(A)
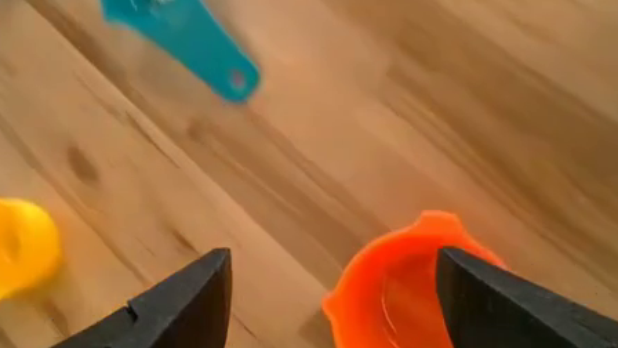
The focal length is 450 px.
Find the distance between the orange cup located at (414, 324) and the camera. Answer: 0.249 meters.
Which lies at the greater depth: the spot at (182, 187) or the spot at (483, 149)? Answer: The spot at (182, 187).
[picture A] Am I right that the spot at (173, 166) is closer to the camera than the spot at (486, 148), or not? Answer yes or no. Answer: No.
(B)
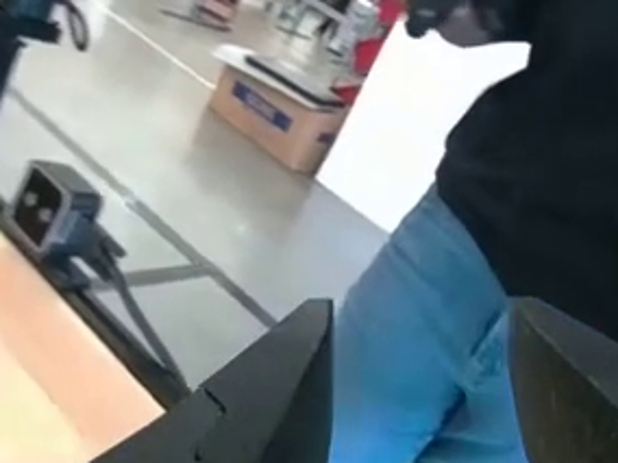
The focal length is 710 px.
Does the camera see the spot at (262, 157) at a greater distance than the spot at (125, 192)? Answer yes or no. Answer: Yes.
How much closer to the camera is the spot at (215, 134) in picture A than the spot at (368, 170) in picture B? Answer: 3.204 meters.
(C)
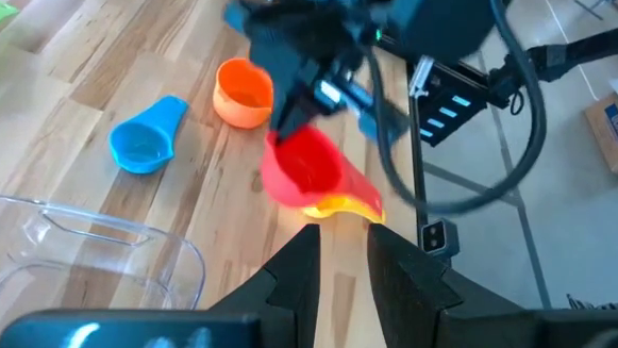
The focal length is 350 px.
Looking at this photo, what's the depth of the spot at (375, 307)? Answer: 0.428 meters.
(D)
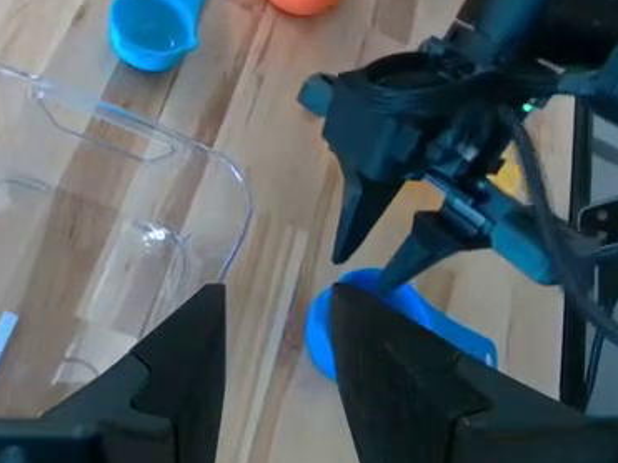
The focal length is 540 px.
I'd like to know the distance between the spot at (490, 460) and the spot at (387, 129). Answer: 0.200 meters.
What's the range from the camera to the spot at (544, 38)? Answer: 0.254 meters.
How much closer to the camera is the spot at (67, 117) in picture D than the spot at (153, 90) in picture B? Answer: 3.541 meters.
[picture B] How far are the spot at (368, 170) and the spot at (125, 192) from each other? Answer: 1.314 meters.
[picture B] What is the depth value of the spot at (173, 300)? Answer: 2.126 meters.
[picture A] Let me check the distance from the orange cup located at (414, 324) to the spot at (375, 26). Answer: 0.172 meters.
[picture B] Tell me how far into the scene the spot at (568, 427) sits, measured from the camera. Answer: 0.082 meters.
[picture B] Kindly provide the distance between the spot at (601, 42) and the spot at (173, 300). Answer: 1.739 meters.
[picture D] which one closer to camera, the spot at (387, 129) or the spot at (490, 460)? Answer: The spot at (490, 460).
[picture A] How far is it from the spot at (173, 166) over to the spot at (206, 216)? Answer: 0.043 meters.
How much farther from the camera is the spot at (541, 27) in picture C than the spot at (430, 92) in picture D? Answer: 3.457 meters.
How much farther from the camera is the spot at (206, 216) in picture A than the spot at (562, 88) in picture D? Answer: 0.055 meters.
